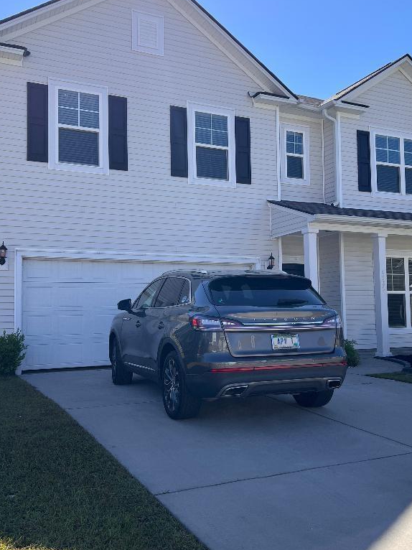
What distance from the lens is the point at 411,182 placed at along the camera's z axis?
50.4ft

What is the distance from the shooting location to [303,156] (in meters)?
14.7

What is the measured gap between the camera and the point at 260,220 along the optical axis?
13588mm

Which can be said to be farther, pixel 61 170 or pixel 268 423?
pixel 61 170

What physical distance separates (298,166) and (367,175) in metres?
1.79

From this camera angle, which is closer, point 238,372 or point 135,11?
point 238,372

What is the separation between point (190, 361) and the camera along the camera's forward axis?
6121 mm

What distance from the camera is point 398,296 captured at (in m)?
15.1

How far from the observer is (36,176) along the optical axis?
11520 millimetres

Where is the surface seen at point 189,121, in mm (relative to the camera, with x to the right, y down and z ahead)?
(-370, -3420, 12958)

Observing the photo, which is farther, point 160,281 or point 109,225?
point 109,225

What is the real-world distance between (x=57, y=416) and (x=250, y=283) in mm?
2778

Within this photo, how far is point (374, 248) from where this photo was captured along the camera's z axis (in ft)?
43.2

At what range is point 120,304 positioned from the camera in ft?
28.6

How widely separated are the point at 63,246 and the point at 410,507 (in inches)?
353

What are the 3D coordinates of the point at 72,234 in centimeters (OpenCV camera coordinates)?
(-265, -81, 1172)

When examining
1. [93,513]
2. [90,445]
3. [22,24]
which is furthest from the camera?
[22,24]

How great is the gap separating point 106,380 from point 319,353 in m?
4.94

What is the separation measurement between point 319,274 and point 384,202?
8.19 ft

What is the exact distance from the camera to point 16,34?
11.6 meters

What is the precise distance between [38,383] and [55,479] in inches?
215

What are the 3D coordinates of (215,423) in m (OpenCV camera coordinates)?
(0.11, 1.67, 6.55)

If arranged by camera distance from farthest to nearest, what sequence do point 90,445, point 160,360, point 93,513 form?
point 160,360 → point 90,445 → point 93,513
